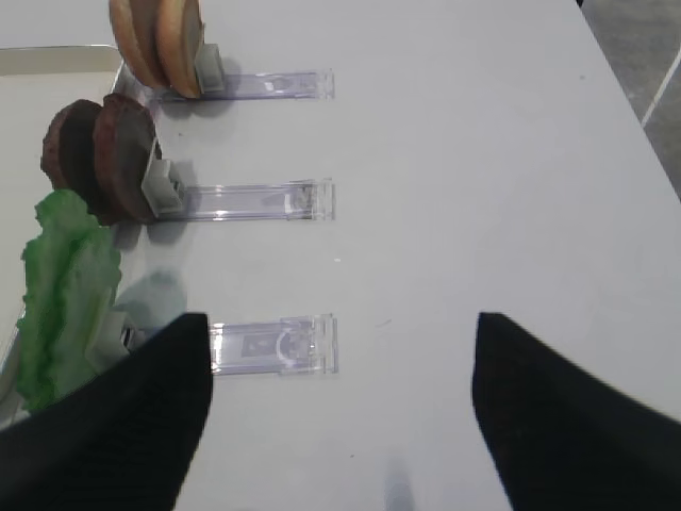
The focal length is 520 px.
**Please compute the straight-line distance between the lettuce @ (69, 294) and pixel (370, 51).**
~0.379 meters

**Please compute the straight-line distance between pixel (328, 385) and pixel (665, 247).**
~0.263 meters

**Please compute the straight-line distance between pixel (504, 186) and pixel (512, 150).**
~0.043 meters

